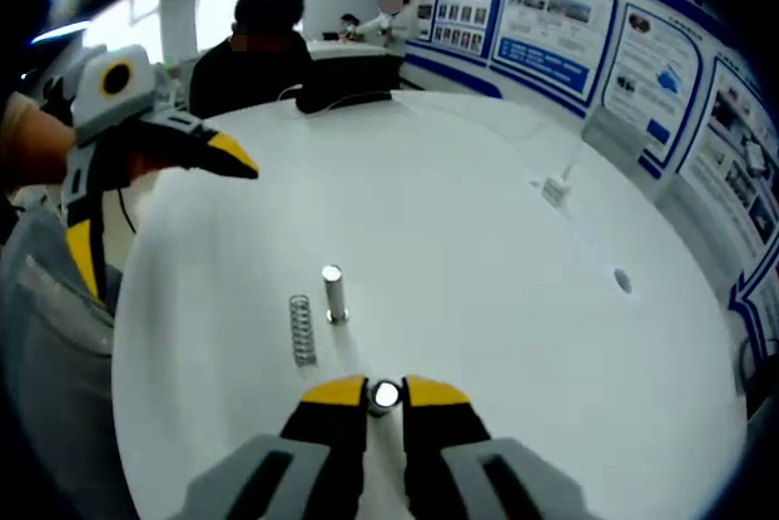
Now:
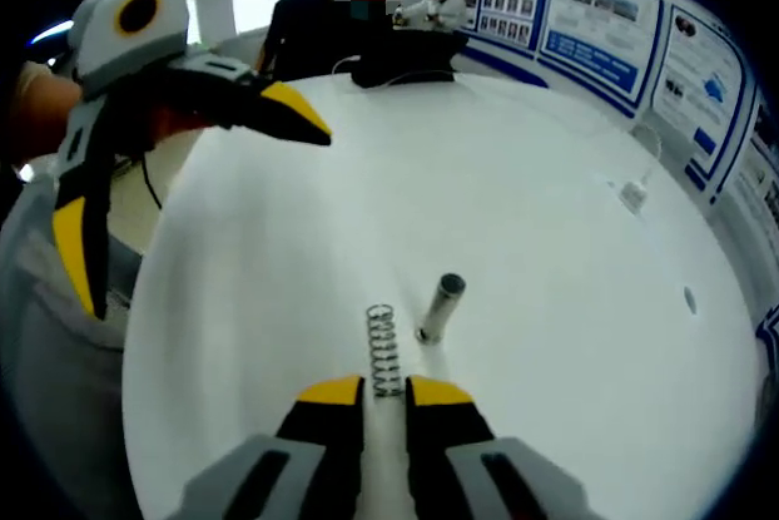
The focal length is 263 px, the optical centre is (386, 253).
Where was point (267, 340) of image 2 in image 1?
[222, 327]
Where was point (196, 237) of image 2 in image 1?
[166, 255]
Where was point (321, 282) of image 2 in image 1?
[259, 283]
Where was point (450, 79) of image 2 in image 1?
[388, 98]
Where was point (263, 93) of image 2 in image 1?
[210, 142]
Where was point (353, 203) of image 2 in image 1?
[286, 221]
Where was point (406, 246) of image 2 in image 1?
[324, 252]
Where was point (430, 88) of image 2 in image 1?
[368, 108]
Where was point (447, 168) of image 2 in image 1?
[366, 186]
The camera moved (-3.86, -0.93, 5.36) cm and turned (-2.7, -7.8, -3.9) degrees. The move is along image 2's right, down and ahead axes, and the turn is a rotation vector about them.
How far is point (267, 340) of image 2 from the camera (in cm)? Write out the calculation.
Same point in image 1: (222, 327)
Lens distortion: too large to triangulate
Depth by eye ~ 14.2 cm
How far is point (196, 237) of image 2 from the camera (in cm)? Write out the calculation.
Same point in image 1: (166, 255)
Lens distortion: too large to triangulate
Depth by eye ~ 18.9 cm
